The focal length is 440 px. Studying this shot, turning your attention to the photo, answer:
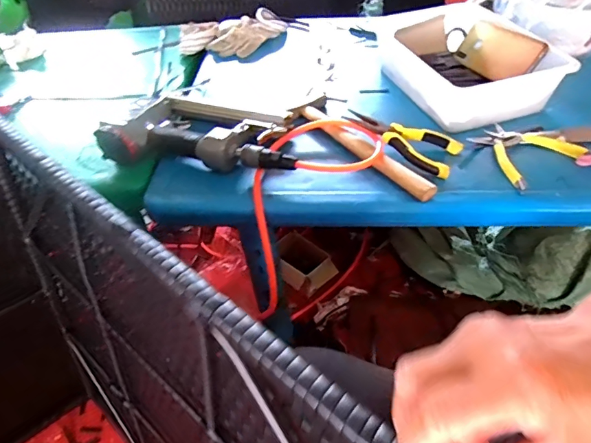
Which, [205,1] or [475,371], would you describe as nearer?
[475,371]

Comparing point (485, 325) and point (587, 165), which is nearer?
point (485, 325)

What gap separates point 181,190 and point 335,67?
0.40m

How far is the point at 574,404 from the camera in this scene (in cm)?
17.5

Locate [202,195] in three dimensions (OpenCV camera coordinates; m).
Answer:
(-0.120, -0.033, 0.566)

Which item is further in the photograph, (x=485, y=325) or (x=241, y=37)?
(x=241, y=37)

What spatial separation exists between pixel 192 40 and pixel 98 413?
30.28 inches

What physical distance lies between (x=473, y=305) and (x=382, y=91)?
0.58 meters

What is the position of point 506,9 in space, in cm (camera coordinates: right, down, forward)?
(38.8, -38.9, 81.1)

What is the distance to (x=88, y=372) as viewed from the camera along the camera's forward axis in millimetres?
796

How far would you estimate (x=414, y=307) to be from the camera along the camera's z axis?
102.3cm

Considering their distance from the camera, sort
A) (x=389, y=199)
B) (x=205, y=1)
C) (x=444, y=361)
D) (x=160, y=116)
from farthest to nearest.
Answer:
(x=205, y=1)
(x=160, y=116)
(x=389, y=199)
(x=444, y=361)

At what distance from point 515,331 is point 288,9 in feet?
5.00

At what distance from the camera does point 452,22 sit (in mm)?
787

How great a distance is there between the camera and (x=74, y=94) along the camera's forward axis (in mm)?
899

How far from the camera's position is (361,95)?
0.73 metres

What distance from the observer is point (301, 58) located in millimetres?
842

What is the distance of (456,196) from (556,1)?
0.45m

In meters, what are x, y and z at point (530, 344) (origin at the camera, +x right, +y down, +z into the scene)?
(0.103, 0.054, 0.192)

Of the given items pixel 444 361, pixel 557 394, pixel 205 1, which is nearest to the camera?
pixel 557 394

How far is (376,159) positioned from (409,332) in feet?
1.85

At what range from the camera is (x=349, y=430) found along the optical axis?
0.793 feet

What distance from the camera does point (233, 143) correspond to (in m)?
0.58
